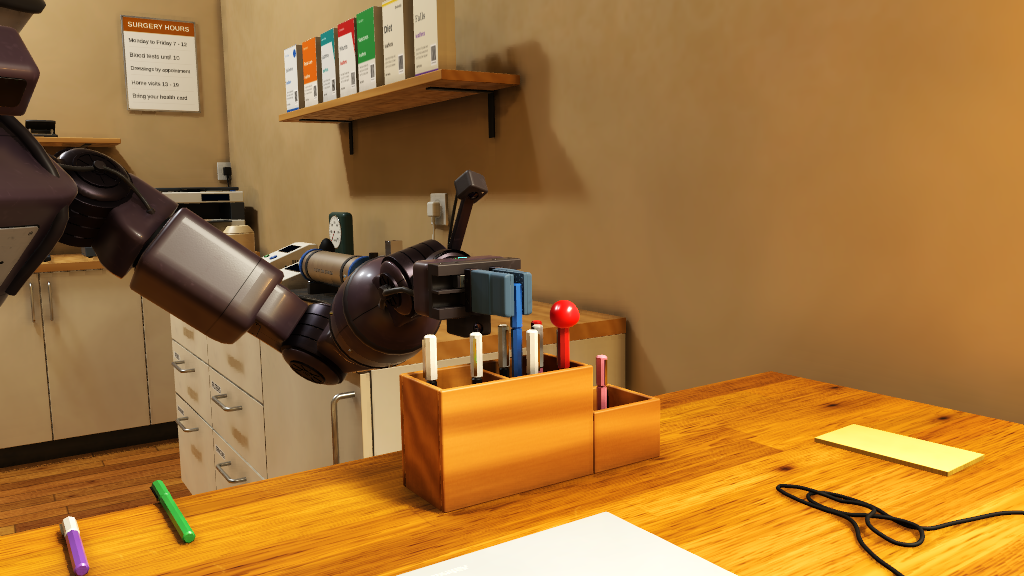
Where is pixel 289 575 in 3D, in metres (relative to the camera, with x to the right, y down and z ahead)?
(-0.157, 0.202, 0.566)

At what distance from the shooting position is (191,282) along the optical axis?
1.06 meters

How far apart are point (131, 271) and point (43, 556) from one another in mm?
2874

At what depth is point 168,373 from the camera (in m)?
3.33

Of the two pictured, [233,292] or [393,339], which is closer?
[393,339]

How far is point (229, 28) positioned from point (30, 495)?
84.74 inches

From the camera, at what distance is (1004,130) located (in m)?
0.95

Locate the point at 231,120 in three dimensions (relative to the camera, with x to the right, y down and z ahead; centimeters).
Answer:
(-132.6, -79.2, 380.0)

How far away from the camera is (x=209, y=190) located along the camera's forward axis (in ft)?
11.41

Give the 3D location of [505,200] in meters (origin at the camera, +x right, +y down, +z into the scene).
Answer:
(-0.015, -0.204, 1.872)

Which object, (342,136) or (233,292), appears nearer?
(233,292)

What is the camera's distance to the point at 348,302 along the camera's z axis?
3.024 feet

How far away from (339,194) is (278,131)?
68.0 cm

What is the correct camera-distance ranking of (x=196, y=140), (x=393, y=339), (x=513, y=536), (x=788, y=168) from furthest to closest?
(x=196, y=140) → (x=788, y=168) → (x=393, y=339) → (x=513, y=536)

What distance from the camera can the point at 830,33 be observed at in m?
1.14

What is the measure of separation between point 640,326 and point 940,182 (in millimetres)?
616

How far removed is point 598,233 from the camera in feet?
5.25

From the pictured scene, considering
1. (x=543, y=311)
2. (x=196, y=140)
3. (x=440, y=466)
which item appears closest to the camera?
(x=440, y=466)

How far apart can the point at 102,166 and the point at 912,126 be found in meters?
1.05

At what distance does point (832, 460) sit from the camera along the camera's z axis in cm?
78.4

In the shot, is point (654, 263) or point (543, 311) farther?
point (543, 311)

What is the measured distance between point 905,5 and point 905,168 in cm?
20.9

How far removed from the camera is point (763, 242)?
49.68 inches
